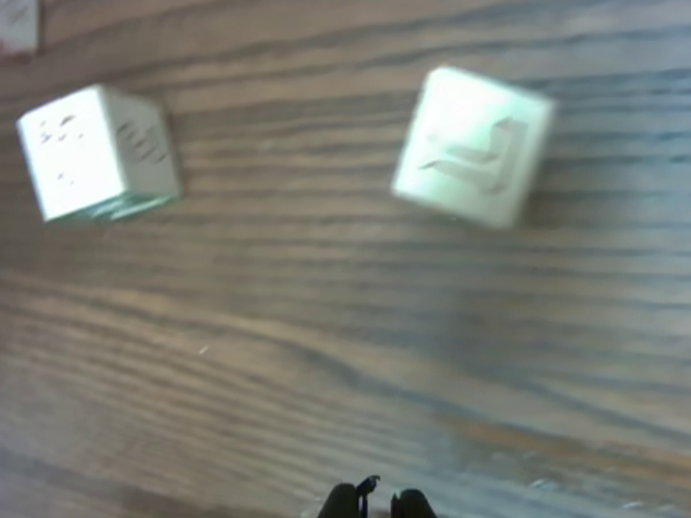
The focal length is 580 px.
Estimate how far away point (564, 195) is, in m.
0.16
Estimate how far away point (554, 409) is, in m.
0.17
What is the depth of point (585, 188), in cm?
15.4
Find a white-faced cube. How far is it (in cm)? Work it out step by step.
Pixel: (94, 135)
Opposite edges: (30, 173), (166, 135)
Size in pixels = √((166 − 30)² + (173 − 135)²) = 141 px
Real size ≈ 4.0 cm
Distance = focal length × real size ÷ size in pixels = 580 × 4.0 ÷ 141 = 16.5 cm
